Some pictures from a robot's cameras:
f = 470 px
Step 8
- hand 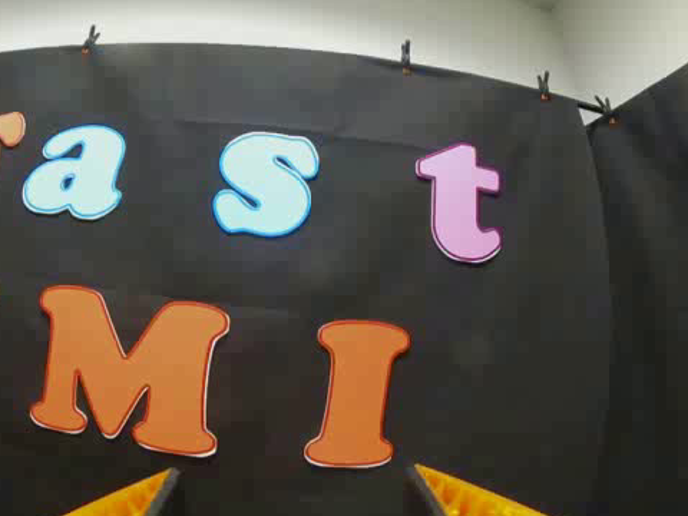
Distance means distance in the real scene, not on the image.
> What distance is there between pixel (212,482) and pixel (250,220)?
21.0 inches.
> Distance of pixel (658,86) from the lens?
41.5 inches.
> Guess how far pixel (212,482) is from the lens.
26.4 inches.
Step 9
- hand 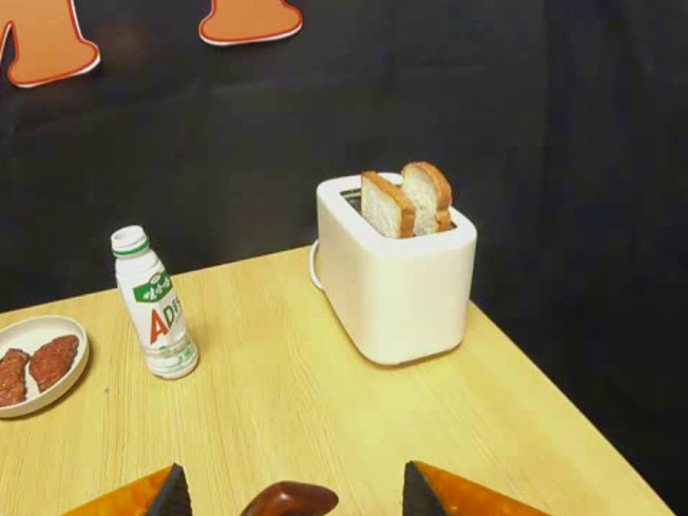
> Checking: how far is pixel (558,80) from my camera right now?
30.3 inches.
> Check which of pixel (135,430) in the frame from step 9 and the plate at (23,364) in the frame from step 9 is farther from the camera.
The plate at (23,364) in the frame from step 9.
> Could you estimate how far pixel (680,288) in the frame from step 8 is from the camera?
33.8 inches.
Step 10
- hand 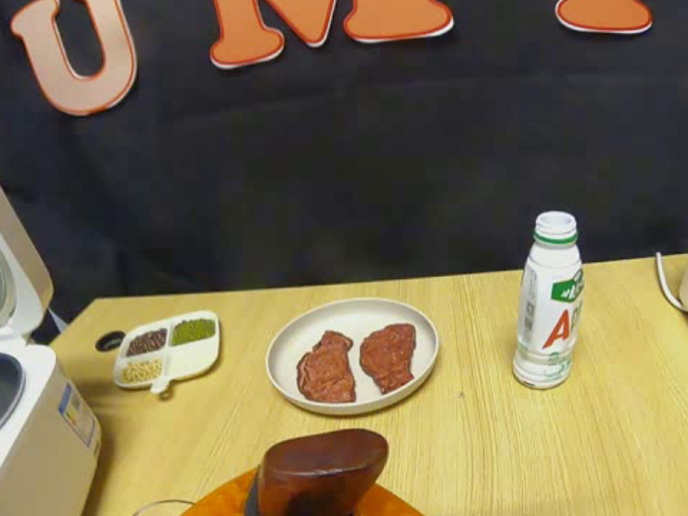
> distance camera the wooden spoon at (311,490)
3.6 inches.
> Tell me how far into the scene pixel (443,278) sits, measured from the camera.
26.9 inches.
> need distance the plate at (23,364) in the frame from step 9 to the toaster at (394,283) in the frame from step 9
19.4 inches.
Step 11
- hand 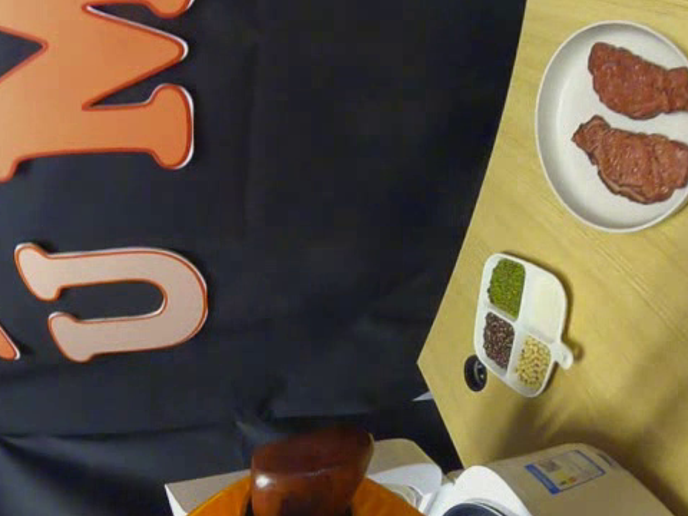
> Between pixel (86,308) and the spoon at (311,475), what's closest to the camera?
The spoon at (311,475).
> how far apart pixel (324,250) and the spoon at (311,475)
24.9 inches.
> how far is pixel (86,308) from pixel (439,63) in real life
26.9 inches.
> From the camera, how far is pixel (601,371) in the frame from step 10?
16.7 inches.
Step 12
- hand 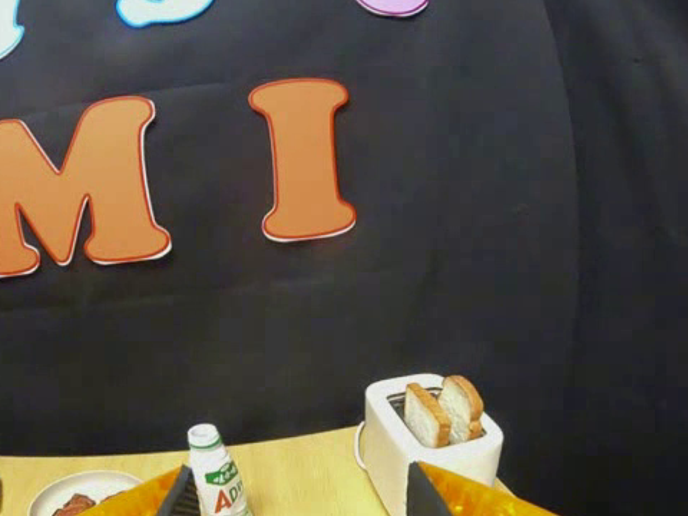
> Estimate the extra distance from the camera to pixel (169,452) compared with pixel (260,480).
6.3 inches.
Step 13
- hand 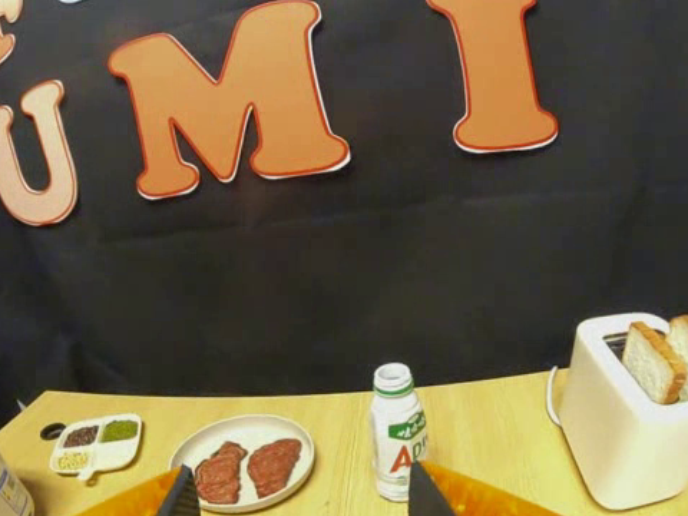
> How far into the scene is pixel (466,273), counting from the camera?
26.6 inches.
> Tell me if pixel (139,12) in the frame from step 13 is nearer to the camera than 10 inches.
No.
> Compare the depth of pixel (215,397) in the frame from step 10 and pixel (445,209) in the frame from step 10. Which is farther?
Pixel (445,209) in the frame from step 10.
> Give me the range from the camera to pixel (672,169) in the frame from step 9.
24.0 inches.
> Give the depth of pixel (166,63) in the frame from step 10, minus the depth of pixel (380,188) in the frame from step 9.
7.9 inches.
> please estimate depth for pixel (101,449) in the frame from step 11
39.9 inches.
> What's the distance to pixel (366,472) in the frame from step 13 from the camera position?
20.1 inches.
